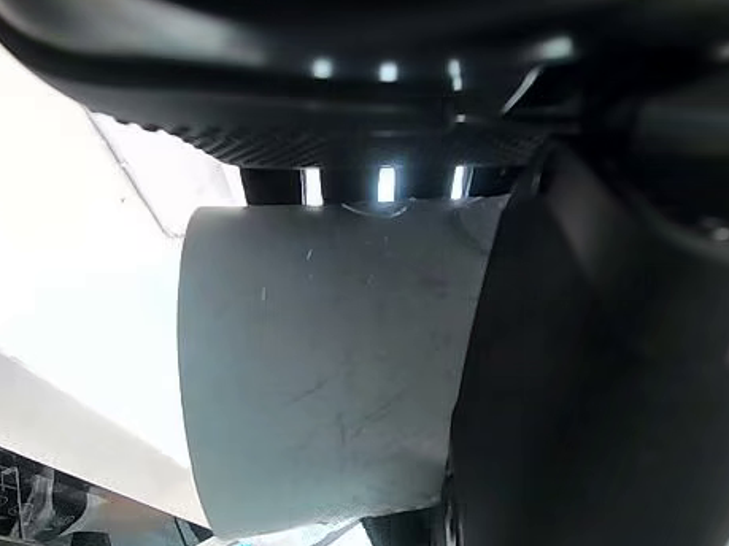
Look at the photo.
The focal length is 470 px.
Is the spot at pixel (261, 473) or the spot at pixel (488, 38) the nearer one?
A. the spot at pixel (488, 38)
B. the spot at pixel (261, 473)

A

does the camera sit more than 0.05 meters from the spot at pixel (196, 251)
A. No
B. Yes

B

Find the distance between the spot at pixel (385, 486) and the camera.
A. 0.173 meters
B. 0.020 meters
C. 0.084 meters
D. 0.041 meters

C

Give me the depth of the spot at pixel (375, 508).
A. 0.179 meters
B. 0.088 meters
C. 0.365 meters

B

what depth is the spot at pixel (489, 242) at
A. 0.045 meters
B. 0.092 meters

B

